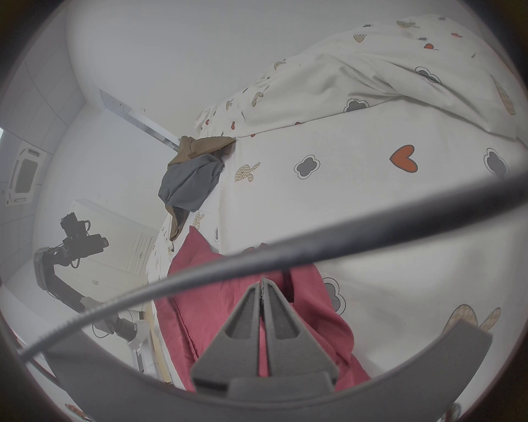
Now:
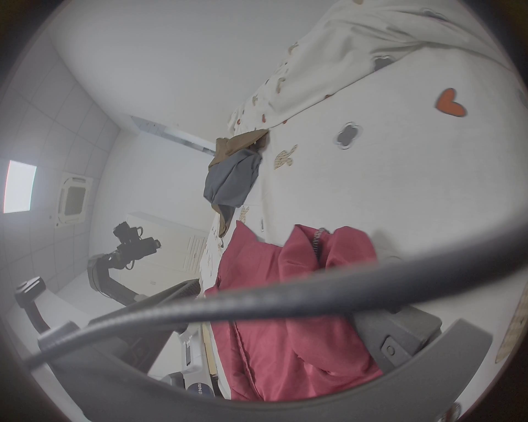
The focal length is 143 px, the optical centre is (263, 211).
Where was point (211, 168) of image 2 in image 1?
[170, 166]
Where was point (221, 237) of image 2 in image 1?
[172, 241]
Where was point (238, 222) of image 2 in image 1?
[192, 227]
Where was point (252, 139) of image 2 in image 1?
[218, 146]
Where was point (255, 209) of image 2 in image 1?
[210, 217]
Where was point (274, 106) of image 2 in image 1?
[246, 117]
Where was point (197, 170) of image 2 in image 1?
[154, 162]
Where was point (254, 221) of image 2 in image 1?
[208, 229]
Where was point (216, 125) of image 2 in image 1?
[183, 119]
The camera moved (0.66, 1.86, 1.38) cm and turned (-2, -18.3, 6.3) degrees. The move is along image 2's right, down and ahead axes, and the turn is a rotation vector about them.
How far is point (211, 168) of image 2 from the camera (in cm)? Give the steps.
Match in image 1: (170, 166)
Lens distortion: too large to triangulate
Estimated depth ≈ 58.1 cm
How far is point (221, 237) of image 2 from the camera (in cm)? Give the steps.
Match in image 1: (172, 241)
Lens distortion: too large to triangulate
Estimated depth ≈ 65.9 cm
